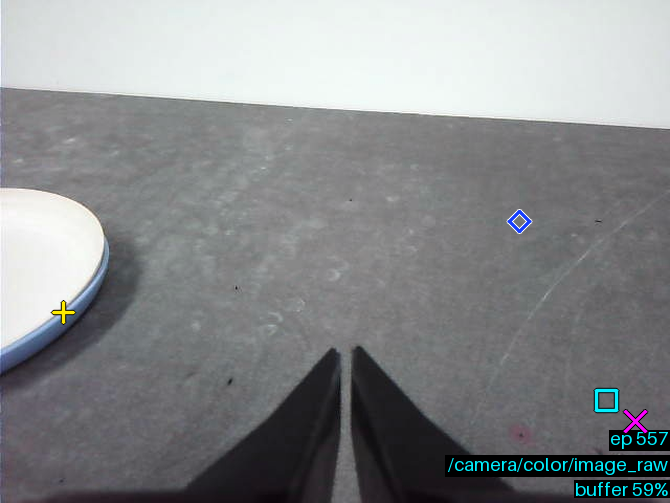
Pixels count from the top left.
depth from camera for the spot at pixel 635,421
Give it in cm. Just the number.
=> 25.0
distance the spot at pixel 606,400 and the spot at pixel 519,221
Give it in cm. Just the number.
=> 20.2
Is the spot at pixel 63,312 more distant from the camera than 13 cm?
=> yes
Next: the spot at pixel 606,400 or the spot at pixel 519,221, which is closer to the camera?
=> spot at pixel 606,400
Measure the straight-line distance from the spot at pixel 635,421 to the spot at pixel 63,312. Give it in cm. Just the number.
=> 32.1
